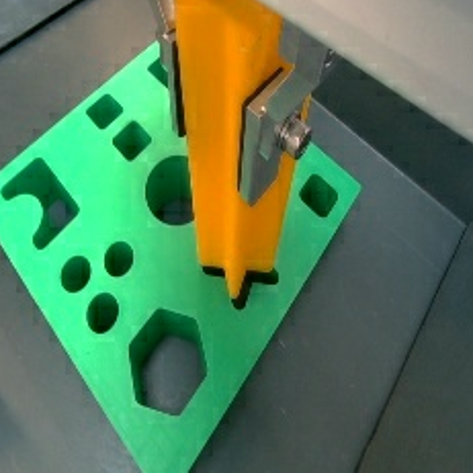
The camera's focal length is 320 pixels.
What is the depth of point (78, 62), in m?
0.394
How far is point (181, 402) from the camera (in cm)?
24.5
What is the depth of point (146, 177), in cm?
26.7
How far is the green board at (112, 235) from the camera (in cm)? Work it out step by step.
Actual size ~ 23.6 cm
Edge pixels: (5, 168), (271, 335)
Size in pixels = sqrt((271 - 5)**2 + (335 - 168)**2) = 314 px
Distance = focal length * actual size / size in pixels = 320 * 23.6 / 314 = 24.1 cm
